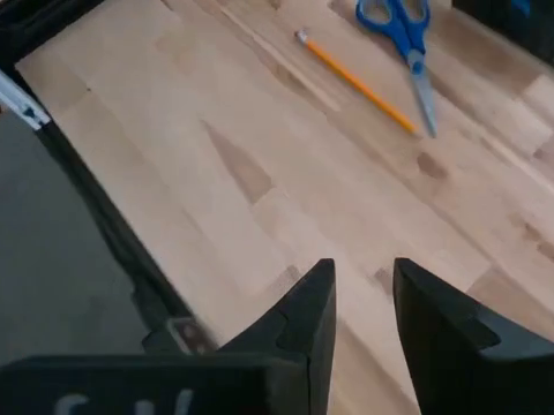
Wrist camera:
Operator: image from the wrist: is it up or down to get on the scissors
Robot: up
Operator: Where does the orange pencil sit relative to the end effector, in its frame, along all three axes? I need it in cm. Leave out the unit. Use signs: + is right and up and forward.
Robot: (-1.7, 6.3, 33.6)
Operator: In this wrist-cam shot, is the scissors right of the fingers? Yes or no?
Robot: Yes.
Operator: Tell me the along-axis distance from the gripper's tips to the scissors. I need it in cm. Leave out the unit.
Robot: 34.3
